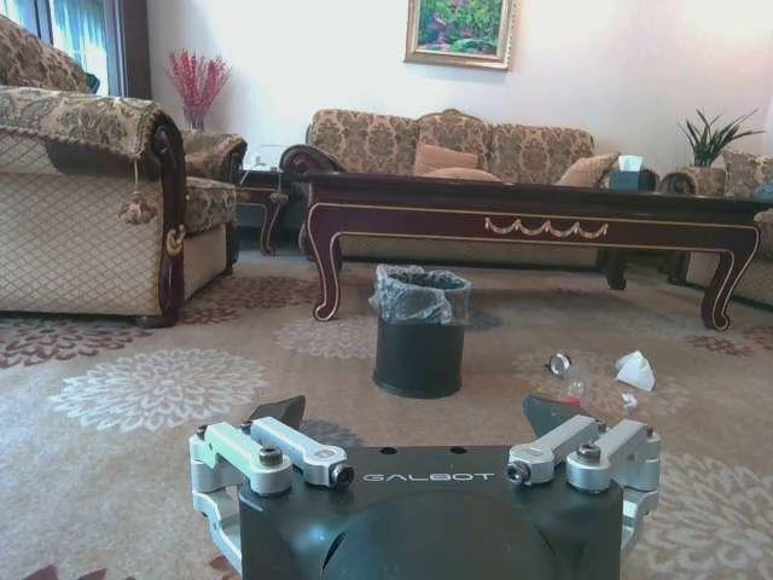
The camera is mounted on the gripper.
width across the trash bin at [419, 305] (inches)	7.9
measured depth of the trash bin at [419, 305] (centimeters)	107.6
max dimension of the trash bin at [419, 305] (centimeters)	33.0
